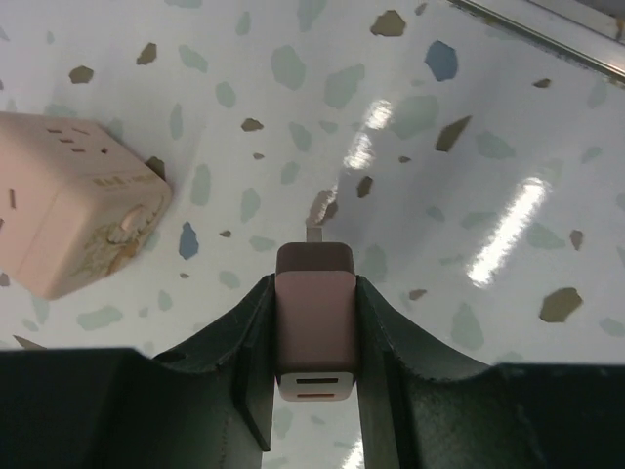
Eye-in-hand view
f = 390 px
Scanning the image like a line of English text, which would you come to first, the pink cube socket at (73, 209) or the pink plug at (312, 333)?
the pink cube socket
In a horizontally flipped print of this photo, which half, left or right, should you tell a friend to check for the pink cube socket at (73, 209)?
right
